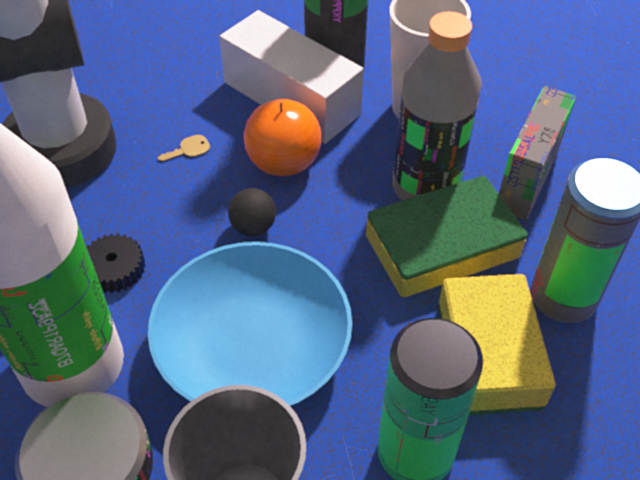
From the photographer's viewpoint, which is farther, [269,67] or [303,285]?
[269,67]

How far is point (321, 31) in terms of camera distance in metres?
0.76

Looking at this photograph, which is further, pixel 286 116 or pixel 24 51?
pixel 286 116

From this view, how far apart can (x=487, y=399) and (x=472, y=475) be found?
52mm

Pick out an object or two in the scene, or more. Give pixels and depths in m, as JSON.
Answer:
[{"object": "key", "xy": [189, 148], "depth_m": 0.748}, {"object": "can", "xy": [586, 239], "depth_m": 0.554}]

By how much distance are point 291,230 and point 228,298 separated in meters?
0.09

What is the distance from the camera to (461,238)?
64.8cm

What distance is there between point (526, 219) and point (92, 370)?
1.223 feet

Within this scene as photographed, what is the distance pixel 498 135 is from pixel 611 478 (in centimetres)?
33.3

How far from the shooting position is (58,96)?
26.33 inches

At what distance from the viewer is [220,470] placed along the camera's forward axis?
1.811ft

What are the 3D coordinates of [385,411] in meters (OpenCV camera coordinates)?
(0.040, 0.106, 0.506)

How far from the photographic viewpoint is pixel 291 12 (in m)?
0.88

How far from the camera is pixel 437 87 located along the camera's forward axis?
23.98 inches

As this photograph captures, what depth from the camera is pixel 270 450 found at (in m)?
0.54

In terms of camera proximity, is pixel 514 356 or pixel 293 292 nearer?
pixel 514 356

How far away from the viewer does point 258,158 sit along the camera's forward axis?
698mm

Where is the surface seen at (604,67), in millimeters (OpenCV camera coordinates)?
(286, -173, 824)
